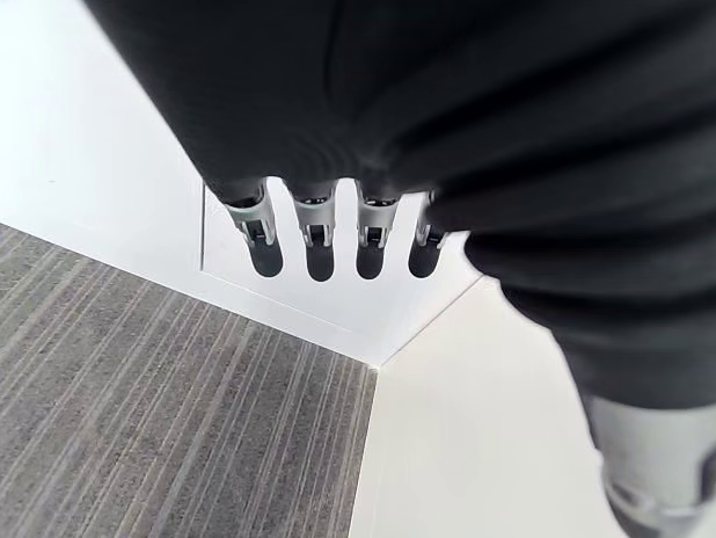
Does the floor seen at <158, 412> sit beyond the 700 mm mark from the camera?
no
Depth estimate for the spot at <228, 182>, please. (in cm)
approx. 9 cm
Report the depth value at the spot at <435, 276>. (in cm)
approx. 48 cm
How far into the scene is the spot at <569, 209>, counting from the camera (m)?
approx. 0.06 m
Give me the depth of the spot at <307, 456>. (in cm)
approx. 55 cm
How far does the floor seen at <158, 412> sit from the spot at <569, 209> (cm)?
approx. 60 cm
